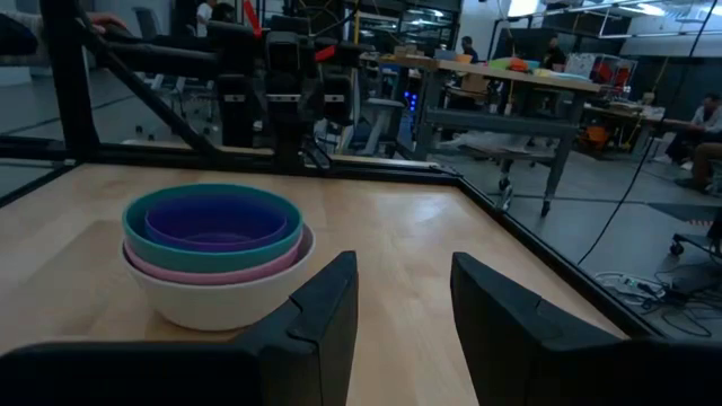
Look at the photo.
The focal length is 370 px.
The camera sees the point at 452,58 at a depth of 254.5 cm.
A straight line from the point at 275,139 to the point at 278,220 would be 37.2 cm long.
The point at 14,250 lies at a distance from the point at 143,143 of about 42.1 cm.
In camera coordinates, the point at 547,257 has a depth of 52.3 cm.
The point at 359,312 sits 37.4 cm from the camera.
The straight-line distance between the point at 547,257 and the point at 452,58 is 233.0 cm.
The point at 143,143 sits 76.5 cm from the camera.
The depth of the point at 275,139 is 70.6 cm.
